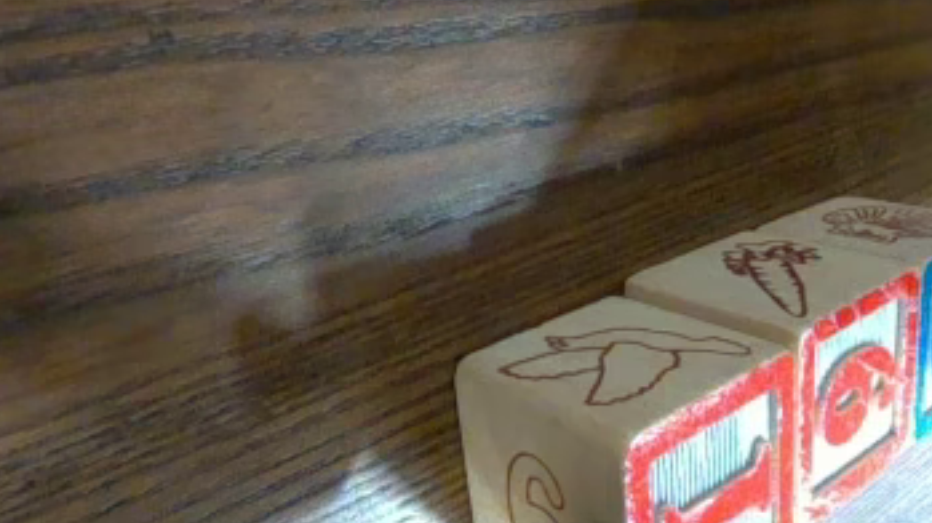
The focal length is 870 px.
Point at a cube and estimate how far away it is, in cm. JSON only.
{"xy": [626, 409], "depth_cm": 9.5}
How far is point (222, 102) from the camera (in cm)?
8.6
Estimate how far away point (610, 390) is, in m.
0.099
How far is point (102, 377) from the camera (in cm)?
8.3
